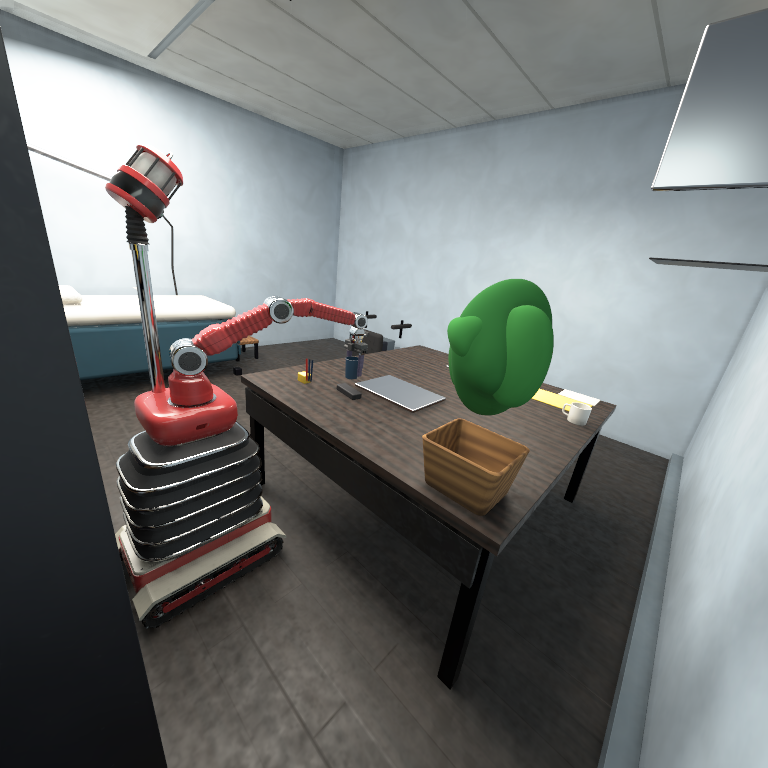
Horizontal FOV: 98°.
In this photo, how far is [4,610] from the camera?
0.569 meters

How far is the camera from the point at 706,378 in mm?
2837

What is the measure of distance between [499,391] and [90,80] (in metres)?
4.741

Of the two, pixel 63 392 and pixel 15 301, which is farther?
pixel 63 392

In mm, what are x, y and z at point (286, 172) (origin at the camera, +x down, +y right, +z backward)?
(-2967, -1368, -4663)

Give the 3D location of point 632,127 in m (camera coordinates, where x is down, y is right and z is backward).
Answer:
(-2.211, 2.142, -2.865)

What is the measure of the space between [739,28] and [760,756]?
1262mm

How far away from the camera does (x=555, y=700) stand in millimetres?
1235

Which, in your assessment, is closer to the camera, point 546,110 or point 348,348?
point 348,348

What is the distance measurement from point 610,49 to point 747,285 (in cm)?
202.1

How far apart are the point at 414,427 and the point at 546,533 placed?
1.223m

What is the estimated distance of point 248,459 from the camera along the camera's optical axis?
1.457 metres

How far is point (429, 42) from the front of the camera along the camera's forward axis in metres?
2.473

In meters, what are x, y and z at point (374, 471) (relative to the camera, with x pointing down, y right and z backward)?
(0.328, -0.036, -1.248)

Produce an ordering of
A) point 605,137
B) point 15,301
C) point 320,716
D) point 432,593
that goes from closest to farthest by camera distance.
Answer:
point 15,301 < point 320,716 < point 432,593 < point 605,137

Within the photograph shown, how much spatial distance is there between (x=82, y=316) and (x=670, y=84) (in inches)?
201.92

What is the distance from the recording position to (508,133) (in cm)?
353.9

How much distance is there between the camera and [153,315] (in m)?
1.298

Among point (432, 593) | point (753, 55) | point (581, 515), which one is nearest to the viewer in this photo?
point (753, 55)

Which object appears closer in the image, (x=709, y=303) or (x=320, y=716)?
(x=320, y=716)

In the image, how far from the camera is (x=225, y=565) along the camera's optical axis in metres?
1.471

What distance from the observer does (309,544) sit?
177.4 centimetres

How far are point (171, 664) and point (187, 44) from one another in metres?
4.362
